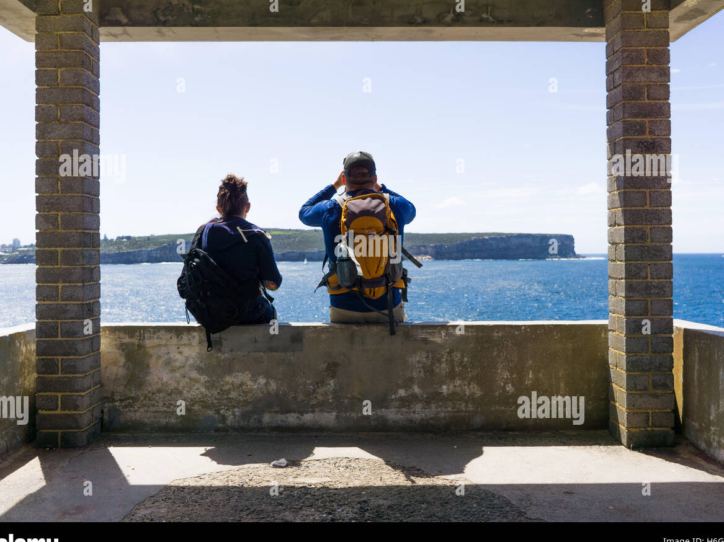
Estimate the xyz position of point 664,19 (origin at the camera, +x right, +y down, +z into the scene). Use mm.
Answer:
(2202, -1832, 4083)

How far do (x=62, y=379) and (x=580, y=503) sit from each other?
3.61 metres

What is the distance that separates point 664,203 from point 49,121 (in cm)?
455

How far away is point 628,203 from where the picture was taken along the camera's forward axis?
408cm

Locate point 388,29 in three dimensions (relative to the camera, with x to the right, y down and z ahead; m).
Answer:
(0.22, -1.99, 4.65)

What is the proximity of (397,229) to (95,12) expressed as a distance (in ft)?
9.43

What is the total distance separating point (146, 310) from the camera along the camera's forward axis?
6630 cm

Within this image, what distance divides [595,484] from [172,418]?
3147 mm

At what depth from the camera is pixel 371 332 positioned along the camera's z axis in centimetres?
446

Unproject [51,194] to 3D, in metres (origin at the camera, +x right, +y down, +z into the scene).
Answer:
(-2.28, -0.56, 4.15)

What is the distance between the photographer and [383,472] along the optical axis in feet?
11.8

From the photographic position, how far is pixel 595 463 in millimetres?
3734

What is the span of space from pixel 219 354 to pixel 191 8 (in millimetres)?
2795

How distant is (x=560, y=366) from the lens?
4.47 meters

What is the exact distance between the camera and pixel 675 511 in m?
2.99

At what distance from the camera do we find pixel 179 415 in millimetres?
4502

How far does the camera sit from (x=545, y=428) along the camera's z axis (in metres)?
4.46

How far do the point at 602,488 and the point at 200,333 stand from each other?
3.08 m
